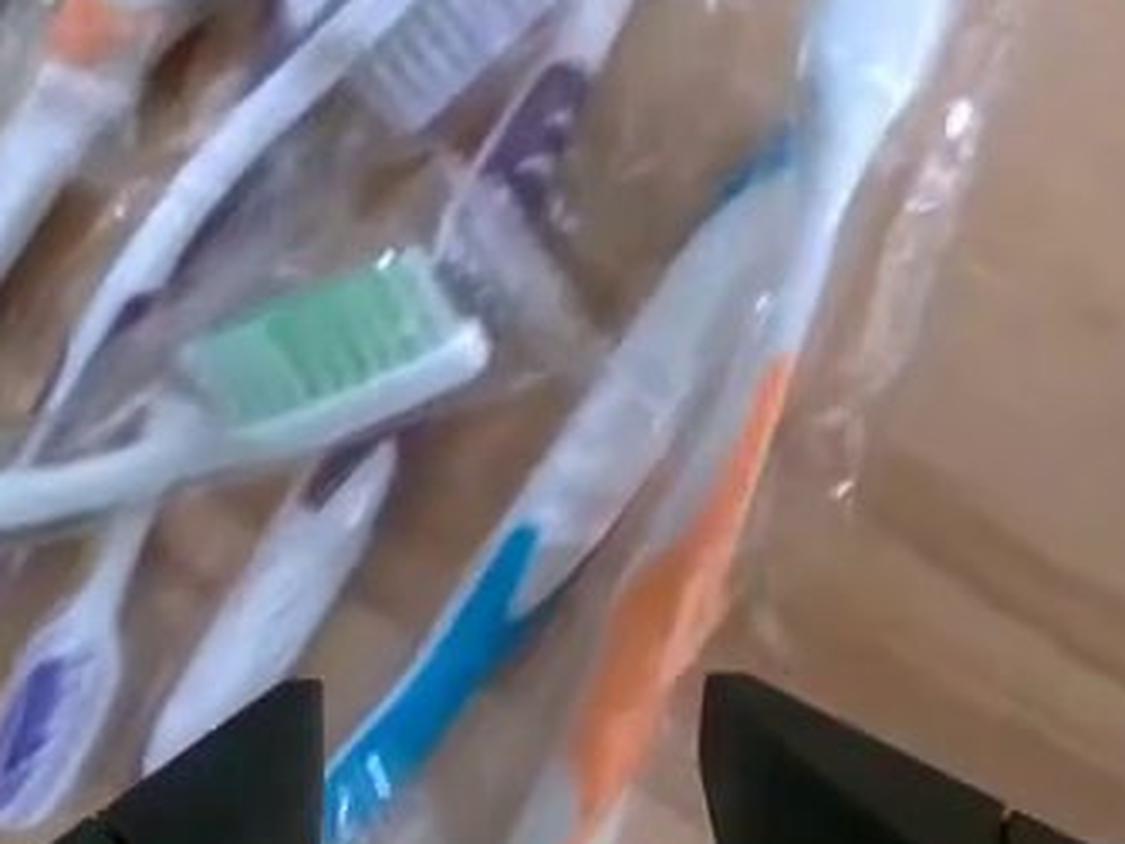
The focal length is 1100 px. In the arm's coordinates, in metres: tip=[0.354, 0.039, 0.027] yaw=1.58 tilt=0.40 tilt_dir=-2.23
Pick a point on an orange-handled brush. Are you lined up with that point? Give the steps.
Orange-handled brush: at (626, 714)
Going straight down, the gripper lands at: (589, 644)
Offset right in the picture: about 0.005 m
Offset up in the picture: about -0.008 m
Picture right, in the arm's axes = (cos(yaw), sin(yaw)) = (cos(1.58), sin(1.58)) = (-0.009, 1.000)
Picture up, in the arm's axes = (-sin(yaw), cos(yaw)) = (-1.000, -0.009)
Move = offset right * picture right + offset up * picture up = 0.005 * (-0.009, 1.000) + (-0.008) * (-1.000, -0.009) = (0.008, 0.005) m
Target = tip + move = (0.354, 0.039) + (0.008, 0.005) = (0.362, 0.044) m
Length of the move = sqrt(0.008^2 + 0.005^2) = 0.009 m
Lined up (within 0.02 m)? 0.009 < 0.02, so yes
